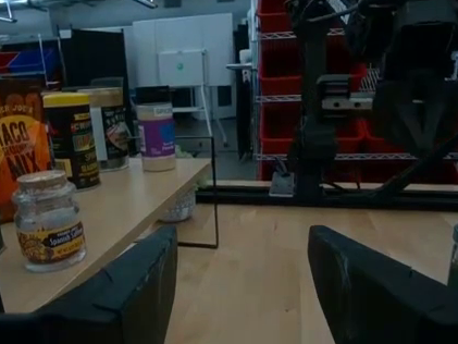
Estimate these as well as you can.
Query: Is the gripper currently to the right of the small jar at (47,217), so that it must move left? (Y/N)
Result: Y
Query: How far should the end effector advance along its axis to be level with the small jar at (47,217)?
Result: 3.8 in
